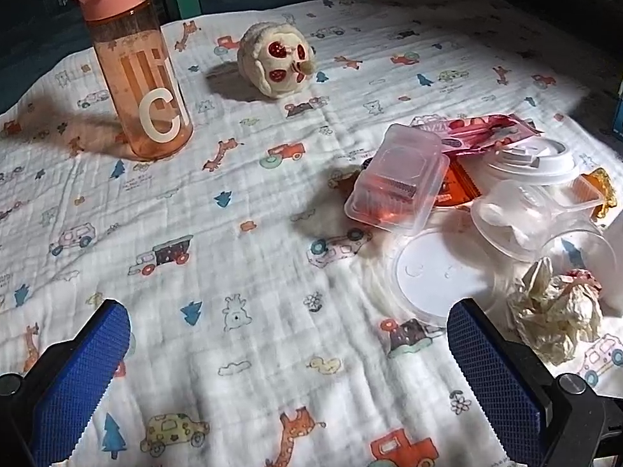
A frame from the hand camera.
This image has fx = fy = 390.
How about the round plush toy near column 273, row 57, does it exceed 5 cm across? (yes/no)
Yes

